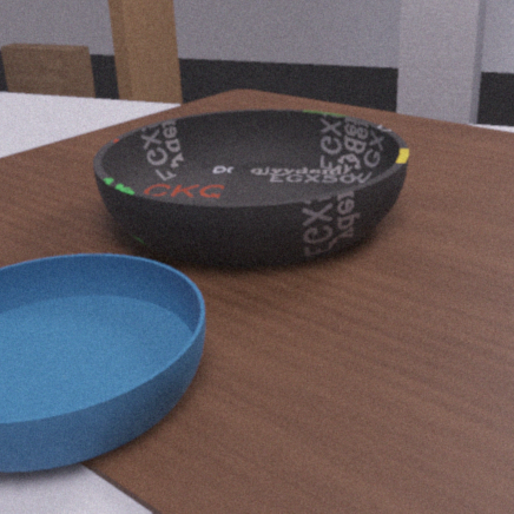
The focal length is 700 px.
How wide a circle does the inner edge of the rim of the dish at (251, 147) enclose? ~0.129 metres
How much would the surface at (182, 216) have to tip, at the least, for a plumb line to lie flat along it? ~3 degrees
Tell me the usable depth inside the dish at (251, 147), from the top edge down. ~0.026 metres
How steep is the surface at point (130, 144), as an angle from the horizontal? ~87 degrees
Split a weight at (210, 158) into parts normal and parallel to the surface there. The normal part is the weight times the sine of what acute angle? ~34 degrees
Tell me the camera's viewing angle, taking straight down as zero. ~64 degrees
